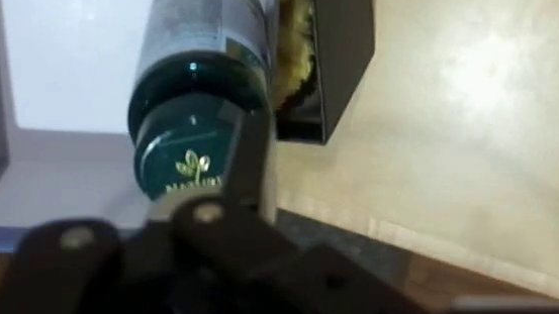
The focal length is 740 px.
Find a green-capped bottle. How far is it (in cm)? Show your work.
Position in the image: (203, 56)
Opposite edges: (138, 76), (267, 104)
Size in pixels = √((267 − 138)² + (104 − 76)²) = 132 px
Physical size ≈ 4.3 cm
Distance from the camera = focal length × physical size ÷ size in pixels = 740 × 4.3 ÷ 132 = 24.1 cm
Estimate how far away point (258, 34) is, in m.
0.279
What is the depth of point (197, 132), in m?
0.227
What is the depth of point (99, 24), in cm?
31.9
